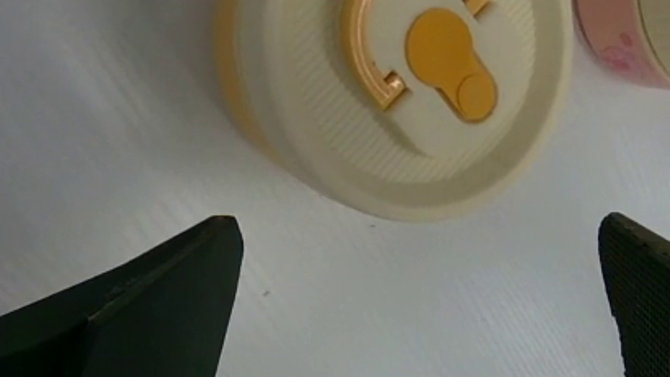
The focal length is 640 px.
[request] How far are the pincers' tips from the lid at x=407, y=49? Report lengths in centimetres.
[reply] ~7.0 cm
